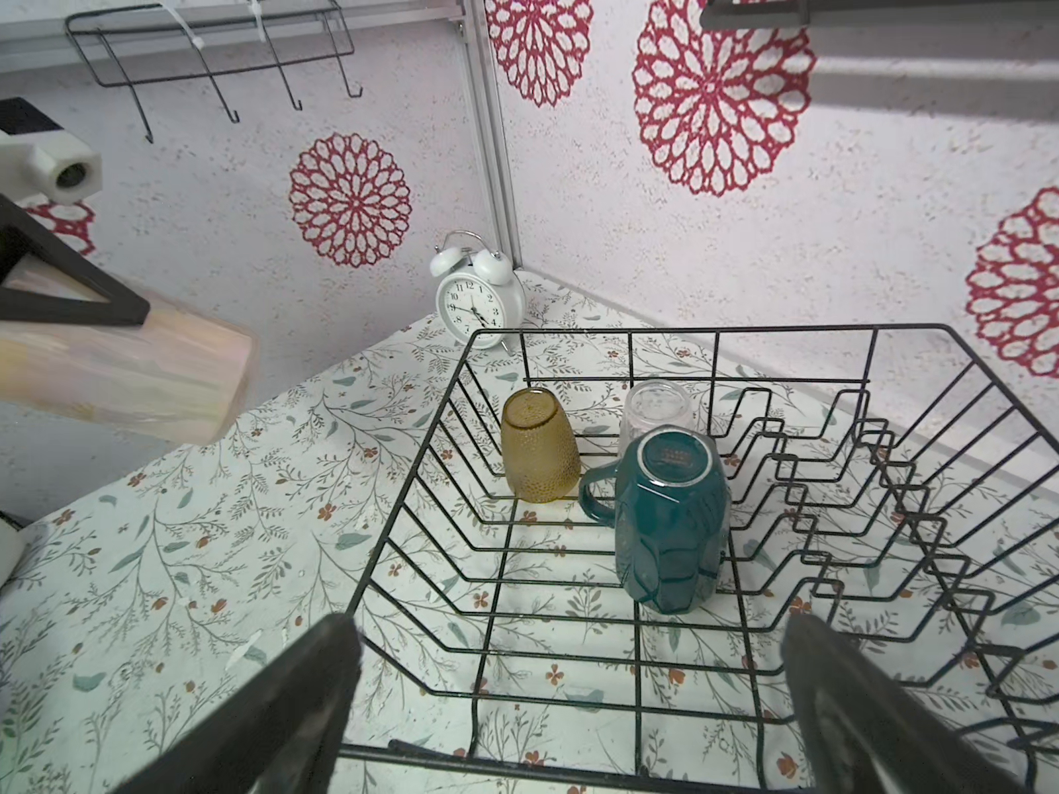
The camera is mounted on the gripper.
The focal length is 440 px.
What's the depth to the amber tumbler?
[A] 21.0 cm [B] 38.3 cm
[B]

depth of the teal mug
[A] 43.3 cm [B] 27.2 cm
[B]

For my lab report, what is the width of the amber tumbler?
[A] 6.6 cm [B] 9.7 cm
[A]

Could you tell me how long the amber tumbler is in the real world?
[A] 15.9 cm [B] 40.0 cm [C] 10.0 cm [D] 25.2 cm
[C]

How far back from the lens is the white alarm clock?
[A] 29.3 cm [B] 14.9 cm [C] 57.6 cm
[C]

